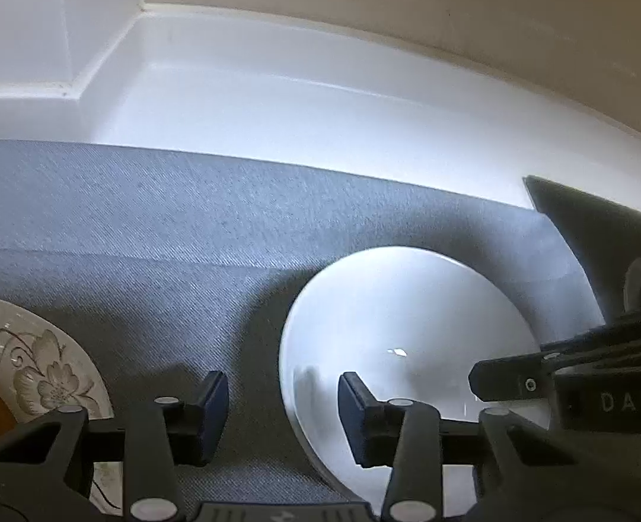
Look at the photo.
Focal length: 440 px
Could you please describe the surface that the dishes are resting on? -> The dishes are resting on a grey, fabric-like covering with a woven texture.
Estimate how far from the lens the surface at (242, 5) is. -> 0.333 m
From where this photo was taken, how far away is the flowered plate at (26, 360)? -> 0.157 m
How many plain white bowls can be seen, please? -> One
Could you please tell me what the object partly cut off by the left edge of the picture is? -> A plate with a floral pattern
